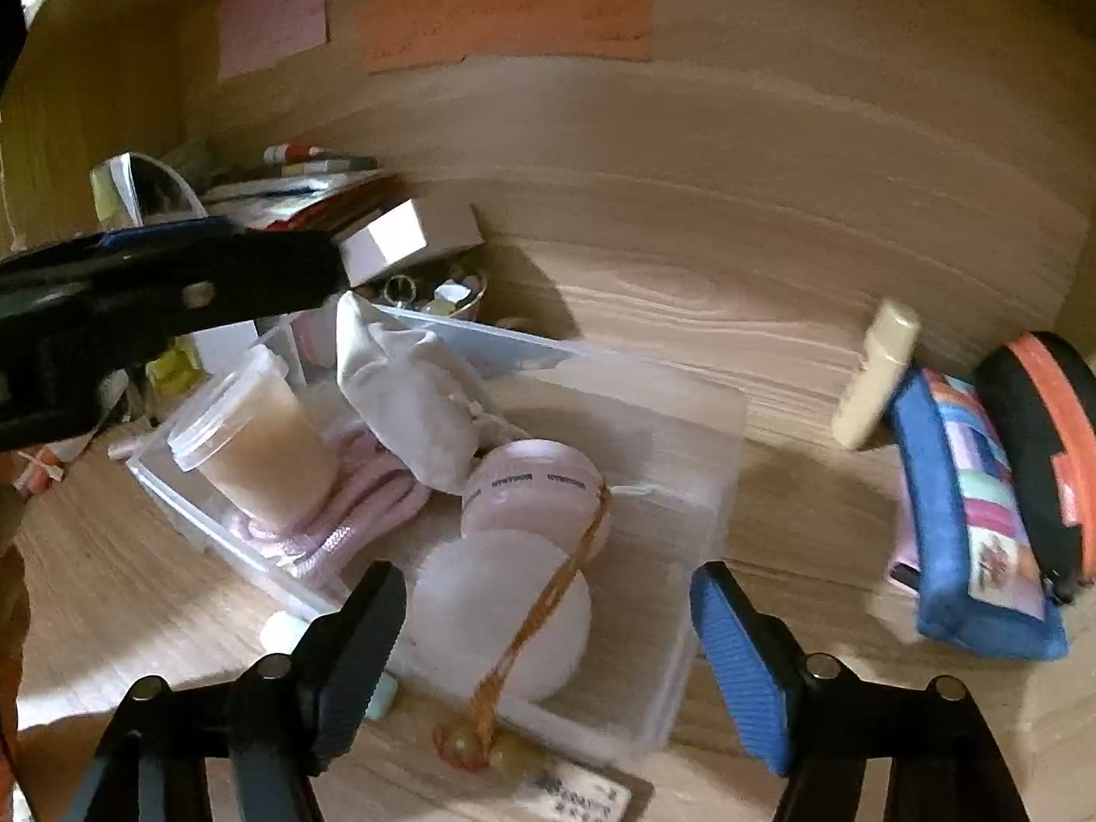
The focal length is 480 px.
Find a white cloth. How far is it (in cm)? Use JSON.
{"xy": [417, 393], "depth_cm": 18.4}
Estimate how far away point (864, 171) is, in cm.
19.7
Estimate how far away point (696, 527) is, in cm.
23.8
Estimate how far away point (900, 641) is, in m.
0.181
